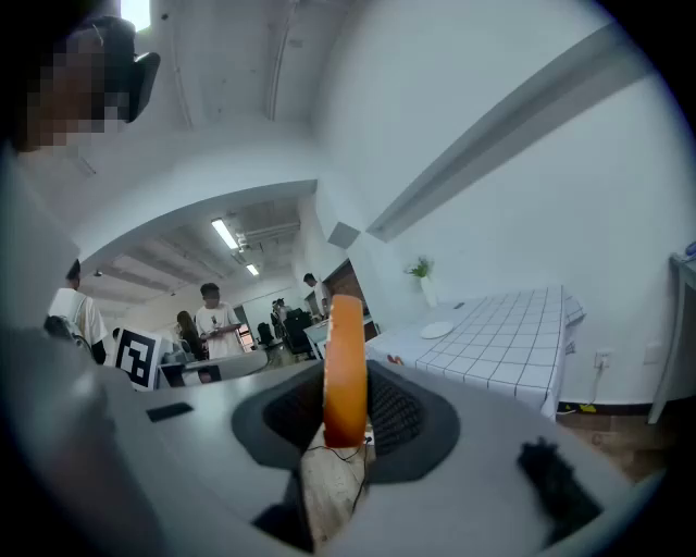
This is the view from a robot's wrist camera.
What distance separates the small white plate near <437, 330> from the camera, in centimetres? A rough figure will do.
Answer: roughly 65 centimetres
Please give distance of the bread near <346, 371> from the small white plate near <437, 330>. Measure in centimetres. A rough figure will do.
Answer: roughly 71 centimetres
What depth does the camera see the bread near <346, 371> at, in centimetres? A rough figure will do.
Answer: roughly 8 centimetres
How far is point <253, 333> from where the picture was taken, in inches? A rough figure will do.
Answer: roughly 195 inches
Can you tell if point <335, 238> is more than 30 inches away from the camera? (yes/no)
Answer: yes
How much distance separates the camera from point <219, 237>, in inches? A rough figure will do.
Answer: roughly 119 inches
